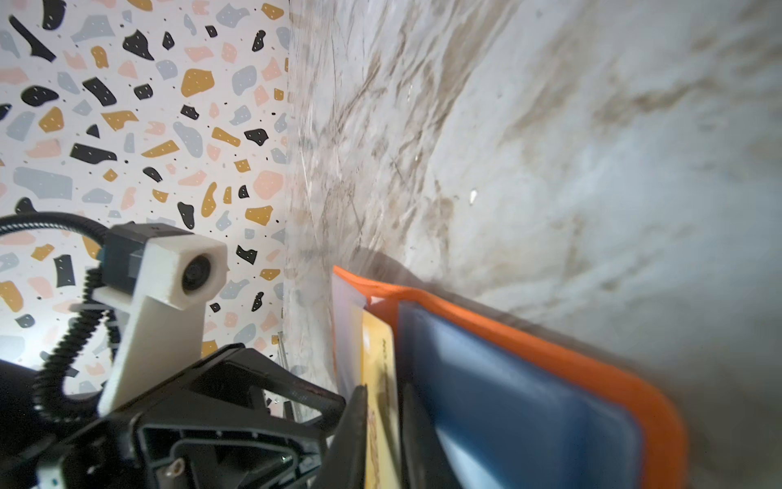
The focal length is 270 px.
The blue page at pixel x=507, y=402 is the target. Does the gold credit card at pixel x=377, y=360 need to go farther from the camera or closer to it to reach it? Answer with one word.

closer

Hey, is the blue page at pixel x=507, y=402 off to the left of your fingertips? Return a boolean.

false

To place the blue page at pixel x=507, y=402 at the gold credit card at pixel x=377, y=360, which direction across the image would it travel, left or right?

left

